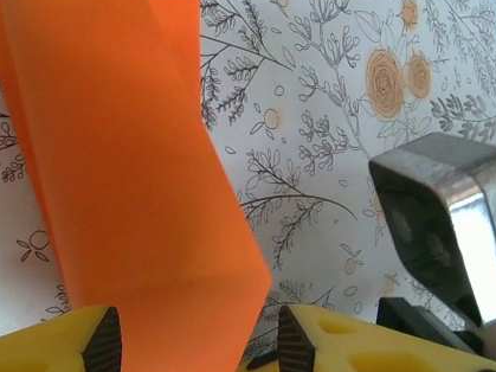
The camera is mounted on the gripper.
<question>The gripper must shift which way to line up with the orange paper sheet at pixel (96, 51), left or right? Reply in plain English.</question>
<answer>To bring the tool in line with the orange paper sheet at pixel (96, 51), nudge it left.</answer>
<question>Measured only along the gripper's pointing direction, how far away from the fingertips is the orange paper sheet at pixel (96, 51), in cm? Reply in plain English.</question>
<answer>The approach depth from the fingertips to the orange paper sheet at pixel (96, 51) is about 3.6 cm.</answer>
